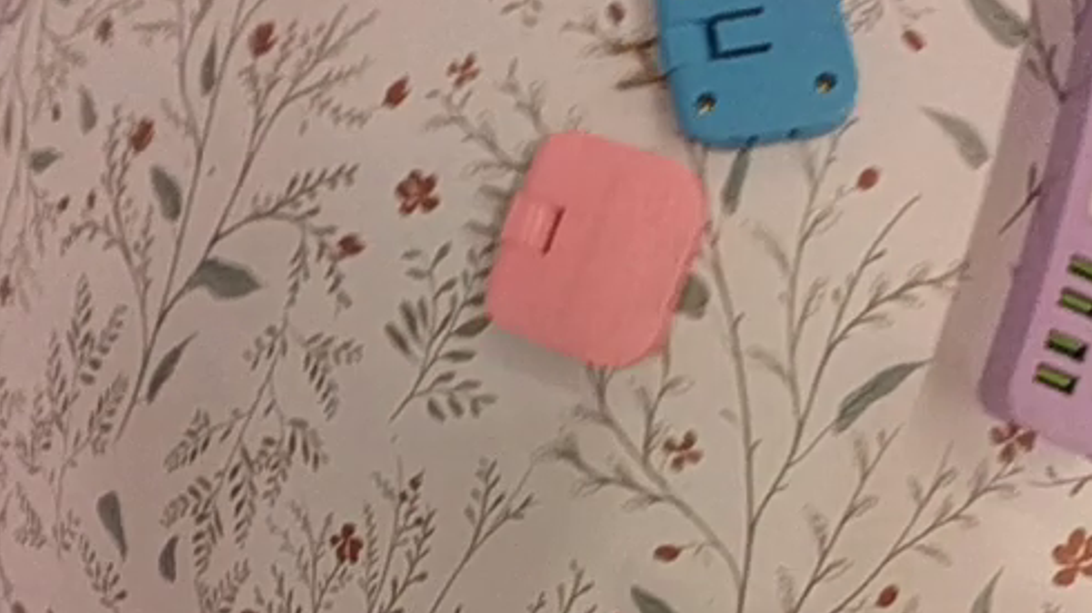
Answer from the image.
Query: Which side of the purple power strip is the pink adapter on in the image, left or right?
Result: left
Query: Can you tell me if the pink adapter is too wide for a gripper that opens to 0.94 inches?
Result: yes
Query: For moving the purple power strip to the pink adapter, state the direction in the image: up or down.
Result: up
